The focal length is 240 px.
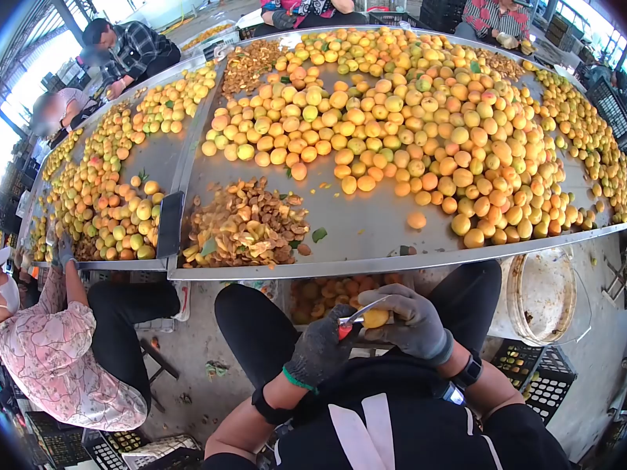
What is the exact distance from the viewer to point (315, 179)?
0.577m

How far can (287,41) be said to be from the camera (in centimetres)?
80.5

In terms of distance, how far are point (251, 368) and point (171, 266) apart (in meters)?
0.283

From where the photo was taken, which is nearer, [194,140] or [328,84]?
[194,140]

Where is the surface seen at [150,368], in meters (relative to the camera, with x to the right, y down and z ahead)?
(-0.717, 0.583, 0.754)

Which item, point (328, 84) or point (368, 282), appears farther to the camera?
point (328, 84)

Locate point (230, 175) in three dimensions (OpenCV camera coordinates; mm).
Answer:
(-221, -159, 601)

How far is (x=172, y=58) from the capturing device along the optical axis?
0.997 m

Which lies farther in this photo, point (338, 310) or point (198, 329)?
point (198, 329)

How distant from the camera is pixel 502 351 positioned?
2.277 ft

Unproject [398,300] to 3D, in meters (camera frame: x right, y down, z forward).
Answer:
(0.102, 0.079, 0.270)

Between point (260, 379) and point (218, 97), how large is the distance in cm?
84.9

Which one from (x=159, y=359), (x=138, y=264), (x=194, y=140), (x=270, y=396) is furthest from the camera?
(x=159, y=359)

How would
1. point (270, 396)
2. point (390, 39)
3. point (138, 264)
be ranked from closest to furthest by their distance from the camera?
1. point (270, 396)
2. point (138, 264)
3. point (390, 39)

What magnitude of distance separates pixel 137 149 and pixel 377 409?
1027 mm

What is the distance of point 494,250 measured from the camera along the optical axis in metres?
0.412

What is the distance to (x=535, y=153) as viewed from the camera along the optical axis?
403mm

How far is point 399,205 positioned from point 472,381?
0.414m

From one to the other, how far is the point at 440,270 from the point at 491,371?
0.645m

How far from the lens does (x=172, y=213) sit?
1.670 ft

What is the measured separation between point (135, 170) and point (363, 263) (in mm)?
798

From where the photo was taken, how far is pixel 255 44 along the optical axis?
0.759 m

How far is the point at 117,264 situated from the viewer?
48.5 cm
